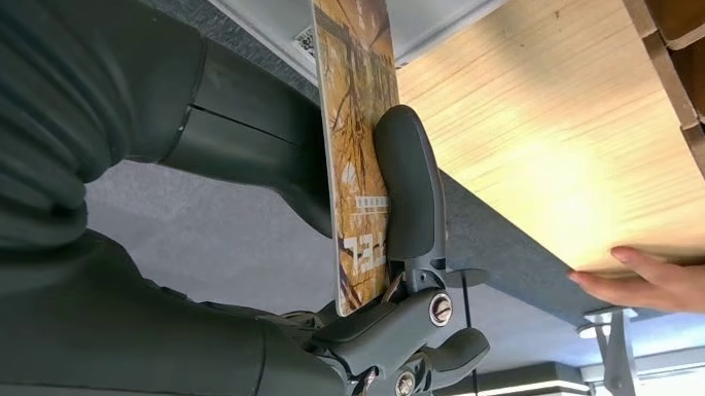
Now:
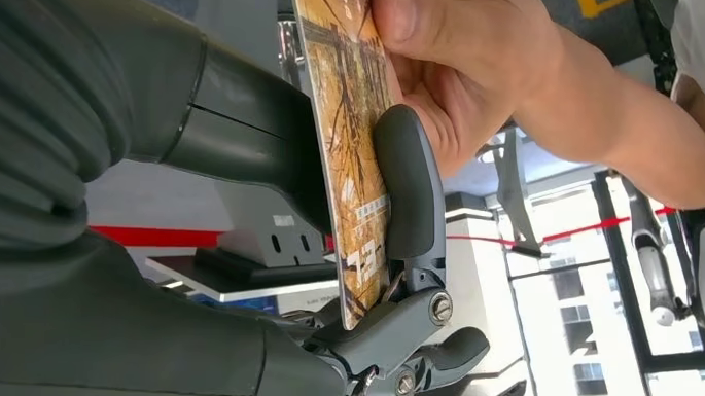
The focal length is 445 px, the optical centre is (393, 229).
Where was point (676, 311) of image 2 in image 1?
out of view
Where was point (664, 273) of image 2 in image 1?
out of view
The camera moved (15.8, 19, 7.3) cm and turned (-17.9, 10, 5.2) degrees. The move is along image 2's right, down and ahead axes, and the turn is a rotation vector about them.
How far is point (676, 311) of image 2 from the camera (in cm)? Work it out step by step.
Match in image 1: out of view, so can't triangulate
Depth by eye ≈ 166.9 cm
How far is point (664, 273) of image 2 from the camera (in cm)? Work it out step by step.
Match in image 1: out of view, so can't triangulate
Depth by eye ≈ 169.5 cm
